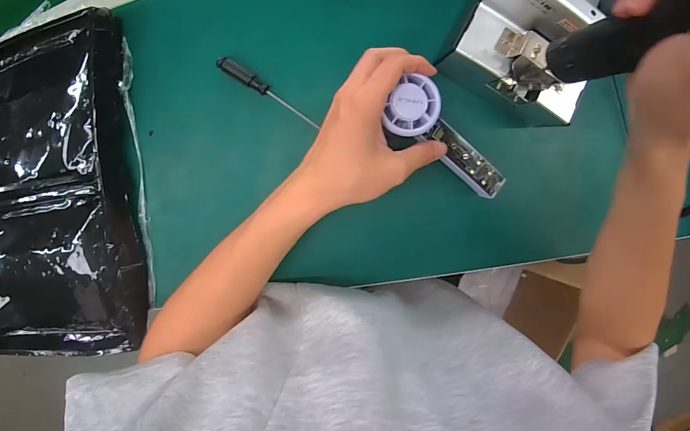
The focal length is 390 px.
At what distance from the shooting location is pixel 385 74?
286mm

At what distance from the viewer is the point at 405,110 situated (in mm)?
311

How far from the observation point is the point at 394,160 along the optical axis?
302 mm

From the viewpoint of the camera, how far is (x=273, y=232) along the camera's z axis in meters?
0.306

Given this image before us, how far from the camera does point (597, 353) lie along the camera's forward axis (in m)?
0.278

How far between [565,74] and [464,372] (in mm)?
252

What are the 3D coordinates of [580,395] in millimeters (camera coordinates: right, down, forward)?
(187, 140, 243)

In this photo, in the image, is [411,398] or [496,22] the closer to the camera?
[411,398]

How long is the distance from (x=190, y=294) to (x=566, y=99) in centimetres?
37.6

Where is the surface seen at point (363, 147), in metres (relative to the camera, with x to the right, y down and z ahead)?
(0.014, -0.052, 0.293)

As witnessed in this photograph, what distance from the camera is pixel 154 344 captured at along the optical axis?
31.5cm

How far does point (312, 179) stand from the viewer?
0.297 meters

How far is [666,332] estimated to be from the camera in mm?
1298

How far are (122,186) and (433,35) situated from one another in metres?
0.342

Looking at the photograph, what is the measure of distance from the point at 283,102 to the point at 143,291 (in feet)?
0.812

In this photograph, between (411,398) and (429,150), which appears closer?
(411,398)

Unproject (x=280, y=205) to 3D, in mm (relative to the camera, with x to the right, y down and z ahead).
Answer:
(-50, -8, 303)

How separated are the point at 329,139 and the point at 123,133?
8.71 inches

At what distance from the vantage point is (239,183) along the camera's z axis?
0.376m

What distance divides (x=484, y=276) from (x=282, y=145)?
0.960m
